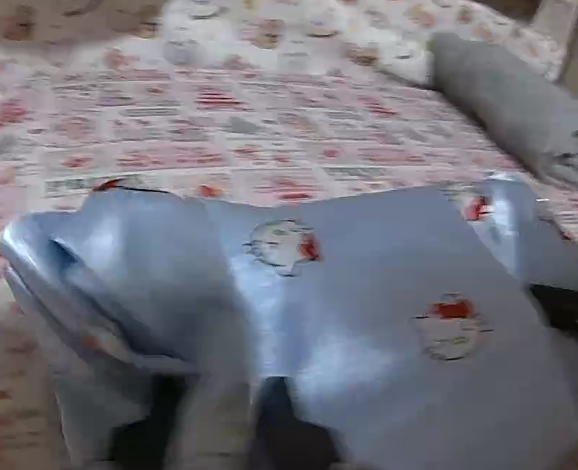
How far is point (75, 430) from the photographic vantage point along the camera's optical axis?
100 millimetres

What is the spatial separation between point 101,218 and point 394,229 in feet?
0.376

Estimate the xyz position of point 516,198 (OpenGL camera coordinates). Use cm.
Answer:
(12.6, 2.2, -21.8)

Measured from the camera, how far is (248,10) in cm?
42.1

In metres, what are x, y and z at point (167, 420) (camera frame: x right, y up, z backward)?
(-0.026, -0.040, -0.086)

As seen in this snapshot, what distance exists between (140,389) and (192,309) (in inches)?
0.96

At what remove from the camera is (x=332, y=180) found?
0.286m

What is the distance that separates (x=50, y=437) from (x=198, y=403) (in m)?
0.065

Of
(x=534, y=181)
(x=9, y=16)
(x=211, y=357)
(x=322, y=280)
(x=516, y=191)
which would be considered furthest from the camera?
(x=534, y=181)

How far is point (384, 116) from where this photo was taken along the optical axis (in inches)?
16.64

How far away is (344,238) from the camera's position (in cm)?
16.3

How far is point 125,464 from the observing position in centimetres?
7.0

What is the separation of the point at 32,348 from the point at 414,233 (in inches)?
6.24

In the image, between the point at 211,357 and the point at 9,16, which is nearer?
the point at 211,357

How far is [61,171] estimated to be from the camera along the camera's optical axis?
0.227m

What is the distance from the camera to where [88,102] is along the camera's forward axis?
0.311 meters

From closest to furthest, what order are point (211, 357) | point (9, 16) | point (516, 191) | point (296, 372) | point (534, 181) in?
point (211, 357) < point (296, 372) < point (516, 191) < point (9, 16) < point (534, 181)

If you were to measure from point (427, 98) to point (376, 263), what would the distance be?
17.37 inches

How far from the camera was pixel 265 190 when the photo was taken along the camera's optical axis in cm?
25.5

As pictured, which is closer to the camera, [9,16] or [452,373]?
[452,373]

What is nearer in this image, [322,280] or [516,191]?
[322,280]

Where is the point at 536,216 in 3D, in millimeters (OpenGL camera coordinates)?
(137, 13, -213)

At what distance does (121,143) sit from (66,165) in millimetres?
43
